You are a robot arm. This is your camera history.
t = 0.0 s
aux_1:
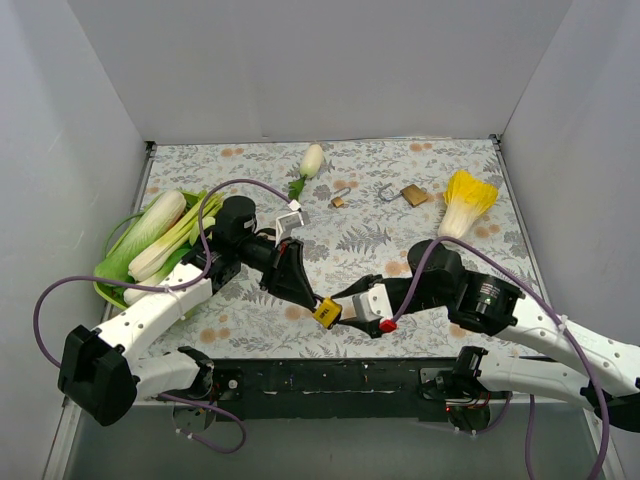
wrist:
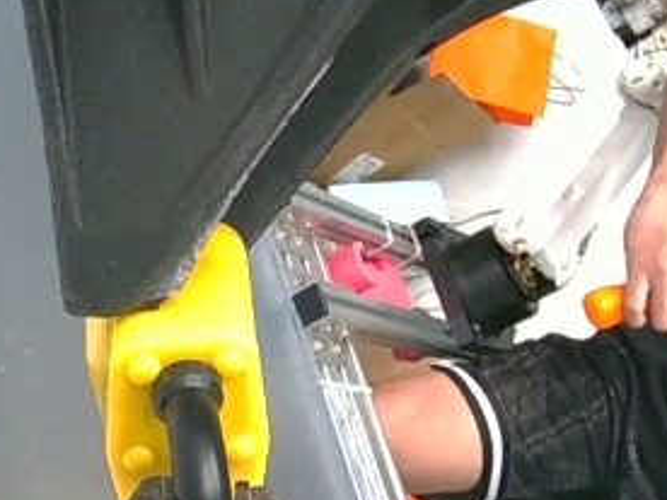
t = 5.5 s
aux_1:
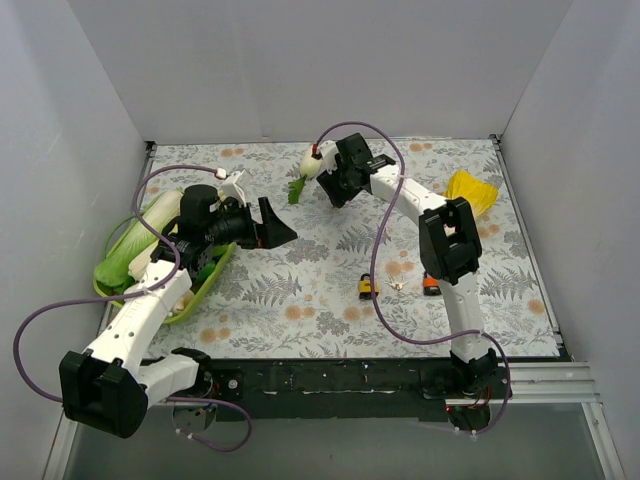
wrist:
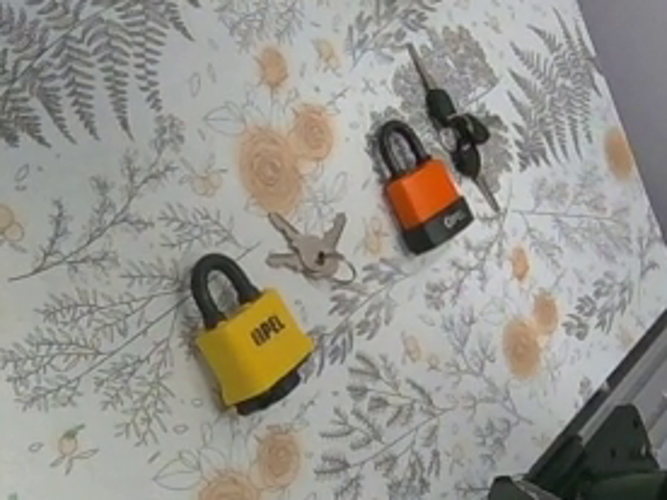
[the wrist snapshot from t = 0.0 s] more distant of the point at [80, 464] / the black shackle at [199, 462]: point at [80, 464]
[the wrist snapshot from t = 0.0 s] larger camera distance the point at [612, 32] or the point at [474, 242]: point at [612, 32]
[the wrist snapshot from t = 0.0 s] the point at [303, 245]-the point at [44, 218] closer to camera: point at [44, 218]
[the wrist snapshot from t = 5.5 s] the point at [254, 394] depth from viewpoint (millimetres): 407
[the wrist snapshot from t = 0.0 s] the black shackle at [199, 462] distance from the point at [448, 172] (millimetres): 2305
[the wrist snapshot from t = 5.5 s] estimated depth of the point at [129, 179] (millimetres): 416
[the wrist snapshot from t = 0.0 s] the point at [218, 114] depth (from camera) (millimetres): 140
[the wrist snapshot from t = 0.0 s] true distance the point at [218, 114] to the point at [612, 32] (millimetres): 2456
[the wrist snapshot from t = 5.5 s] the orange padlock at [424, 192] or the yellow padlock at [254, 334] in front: yellow padlock
